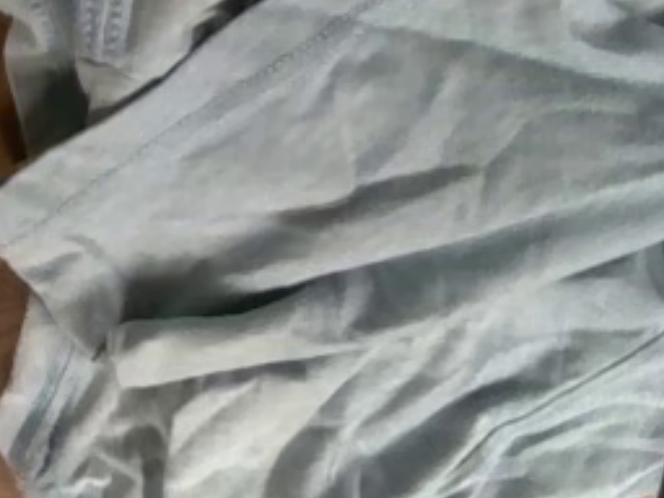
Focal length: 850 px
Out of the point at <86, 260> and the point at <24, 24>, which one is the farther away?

The point at <86, 260>.

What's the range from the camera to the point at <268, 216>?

0.245 meters.

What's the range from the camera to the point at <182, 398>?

0.260 meters.

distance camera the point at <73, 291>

0.237 meters.

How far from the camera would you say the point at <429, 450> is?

0.290 meters.

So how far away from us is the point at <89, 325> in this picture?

0.242 meters.

